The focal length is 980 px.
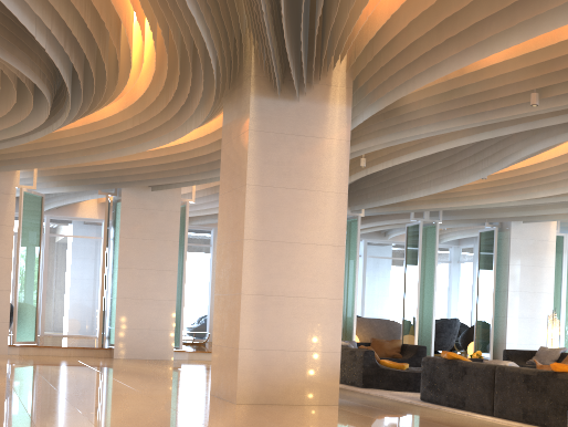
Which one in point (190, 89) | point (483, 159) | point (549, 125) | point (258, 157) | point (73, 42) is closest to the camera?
point (73, 42)

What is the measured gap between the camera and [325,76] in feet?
38.3

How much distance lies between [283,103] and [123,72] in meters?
2.88

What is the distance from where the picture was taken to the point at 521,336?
908 inches

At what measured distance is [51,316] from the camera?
2724 centimetres

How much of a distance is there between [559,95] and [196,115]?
488cm

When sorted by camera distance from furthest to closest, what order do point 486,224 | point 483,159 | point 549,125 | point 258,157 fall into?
point 486,224 > point 483,159 > point 549,125 > point 258,157

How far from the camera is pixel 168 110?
45.3 feet

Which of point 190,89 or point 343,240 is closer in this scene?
point 343,240

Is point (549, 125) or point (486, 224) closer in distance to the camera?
point (549, 125)

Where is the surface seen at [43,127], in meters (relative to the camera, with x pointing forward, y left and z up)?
(14.53, 3.50, 1.24)

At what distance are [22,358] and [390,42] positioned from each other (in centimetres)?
1098

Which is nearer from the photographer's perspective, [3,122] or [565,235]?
[3,122]

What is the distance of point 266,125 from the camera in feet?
37.4

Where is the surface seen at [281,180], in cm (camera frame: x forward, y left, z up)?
(1139, 3, 37)

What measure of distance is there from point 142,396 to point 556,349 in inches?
378

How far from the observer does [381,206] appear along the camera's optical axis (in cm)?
2234

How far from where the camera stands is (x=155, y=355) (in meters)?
20.3

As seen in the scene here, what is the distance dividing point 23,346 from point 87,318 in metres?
7.72

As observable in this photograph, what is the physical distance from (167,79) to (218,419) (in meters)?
5.57

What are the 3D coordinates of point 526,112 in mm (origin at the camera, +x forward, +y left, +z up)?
(11439, -2808, 1162)

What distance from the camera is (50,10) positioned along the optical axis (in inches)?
368

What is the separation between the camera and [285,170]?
11420 millimetres
